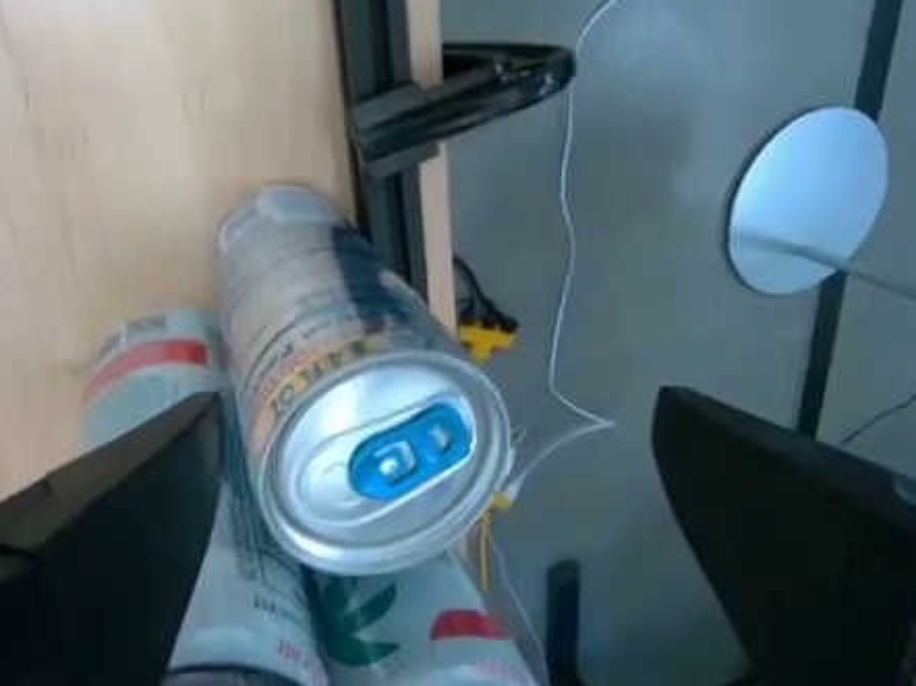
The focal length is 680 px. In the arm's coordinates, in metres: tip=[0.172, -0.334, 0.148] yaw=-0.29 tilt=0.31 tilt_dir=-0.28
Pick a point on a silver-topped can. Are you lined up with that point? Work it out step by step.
Silver-topped can: pixel (374, 421)
Spot straight below the gripper: (389, 375)
Offset right in the image ≈ -0.002 m
Offset up in the image ≈ -0.010 m
Image right, in the arm's axes = (cos(yaw), sin(yaw)) = (cos(-0.29), sin(-0.29)) = (0.958, -0.286)
Image up, in the arm's axes = (-sin(yaw), cos(yaw)) = (0.286, 0.958)
Move = offset right · image right + offset up · image up = -0.002 · (0.958, -0.286) + (-0.010) · (0.286, 0.958) = (-0.005, -0.009) m
New position = tip + move = (0.172, -0.334) + (-0.005, -0.009) = (0.167, -0.343) m
Length of the move = √((-0.005)² + (-0.009)²) = 0.010 m
Lined up (within 0.02 m)? 0.010 < 0.02, so yes
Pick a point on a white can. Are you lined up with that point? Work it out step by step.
White can: pixel (245, 629)
Spot straight below the gripper: (389, 375)
Offset right in the image ≈ -0.031 m
Offset up in the image ≈ -0.042 m
Image right, in the arm's axes = (cos(yaw), sin(yaw)) = (cos(-0.29), sin(-0.29)) = (0.958, -0.286)
Image up, in the arm's axes = (-sin(yaw), cos(yaw)) = (0.286, 0.958)
Move = offset right · image right + offset up · image up = -0.031 · (0.958, -0.286) + (-0.042) · (0.286, 0.958) = (-0.042, -0.031) m
New position = tip + move = (0.172, -0.334) + (-0.042, -0.031) = (0.130, -0.365) m
Length of the move = √((-0.042)² + (-0.031)²) = 0.052 m
Lined up (within 0.02 m)? 0.052 ≥ 0.02, so no
